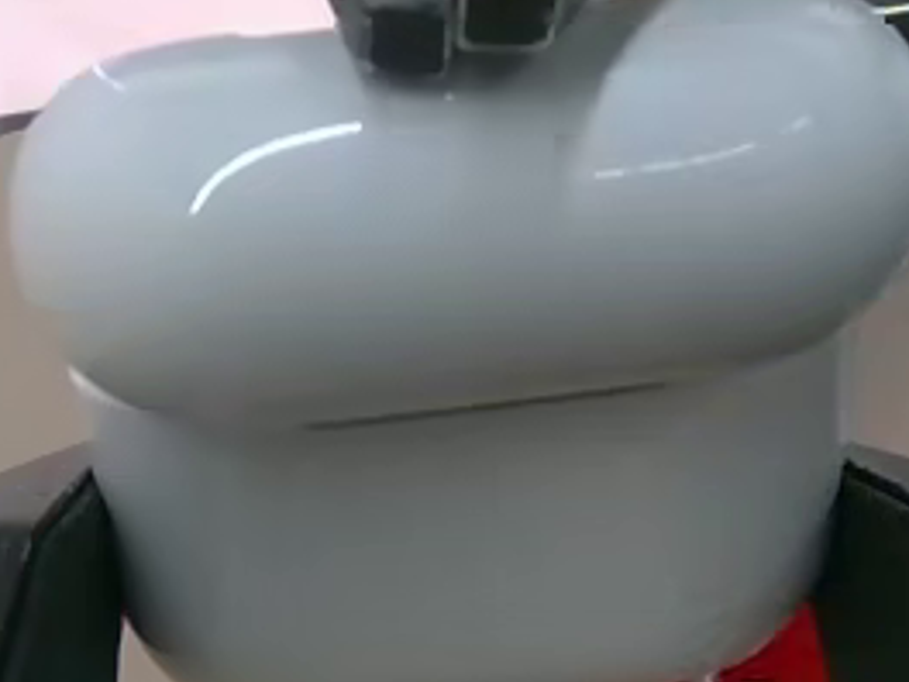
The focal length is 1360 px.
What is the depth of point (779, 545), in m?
0.090
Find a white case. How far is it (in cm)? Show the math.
Position in the image: (473, 346)
Opposite edges: (92, 411), (873, 301)
Apparent span = √((873 - 92)² + (411 - 301)²) = 789 px
True span ≈ 4.7 cm
Depth = focal length · true span / apparent span = 1360 · 4.7 / 789 = 8.1 cm
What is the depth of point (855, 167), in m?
0.068
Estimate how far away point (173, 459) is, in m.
0.083
